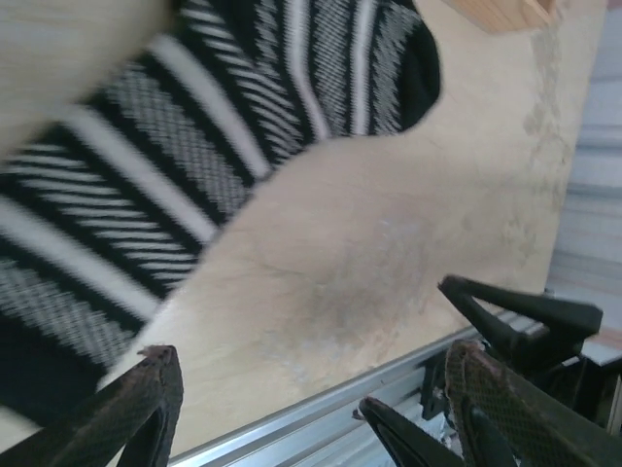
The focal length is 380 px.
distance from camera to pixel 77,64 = 0.144 m
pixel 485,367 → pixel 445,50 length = 0.293 m
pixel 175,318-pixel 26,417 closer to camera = Pixel 26,417
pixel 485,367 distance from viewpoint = 0.077 m
